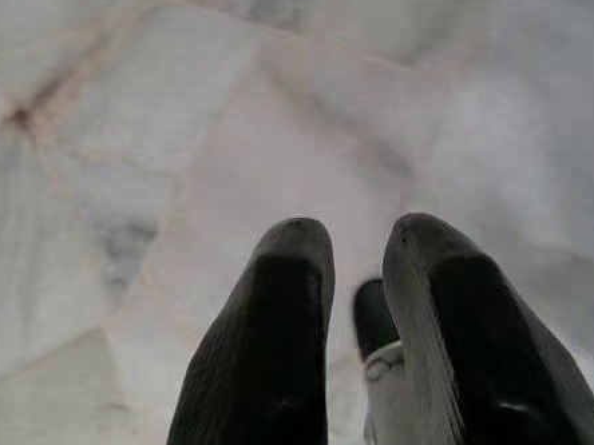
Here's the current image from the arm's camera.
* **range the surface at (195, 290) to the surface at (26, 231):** 261 mm
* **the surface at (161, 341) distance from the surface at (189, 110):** 308 mm
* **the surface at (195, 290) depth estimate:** 713 mm
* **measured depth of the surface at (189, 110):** 729 mm
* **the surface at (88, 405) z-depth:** 735 mm
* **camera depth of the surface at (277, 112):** 705 mm
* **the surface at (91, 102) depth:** 765 mm
